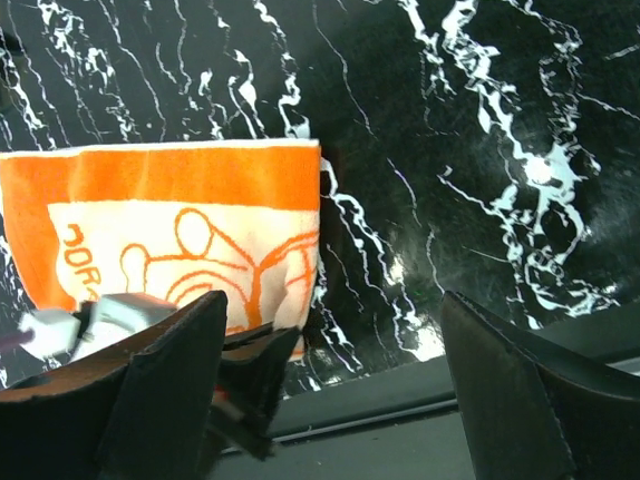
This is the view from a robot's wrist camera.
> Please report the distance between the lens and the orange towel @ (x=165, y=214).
40.1 centimeters
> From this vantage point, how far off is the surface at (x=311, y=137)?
34.3 centimeters
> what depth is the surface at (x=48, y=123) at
50.1 centimeters
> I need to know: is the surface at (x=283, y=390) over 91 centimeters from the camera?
no
